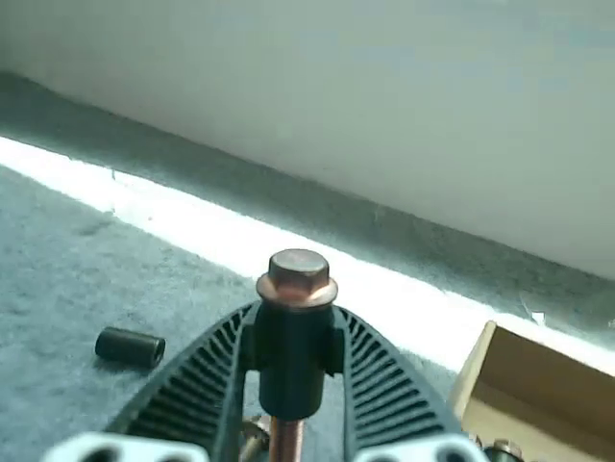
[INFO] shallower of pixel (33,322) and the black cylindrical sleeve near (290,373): the black cylindrical sleeve near (290,373)
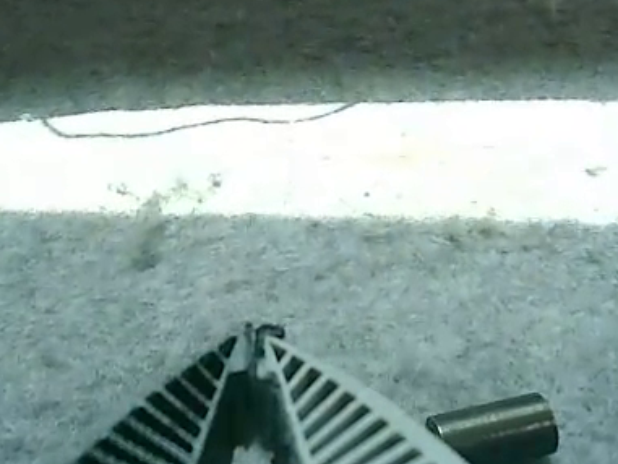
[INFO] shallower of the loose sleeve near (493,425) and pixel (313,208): the loose sleeve near (493,425)
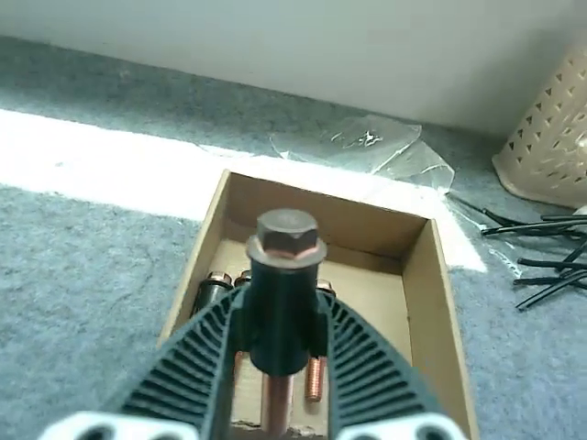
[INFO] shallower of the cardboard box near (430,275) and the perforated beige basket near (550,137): the cardboard box
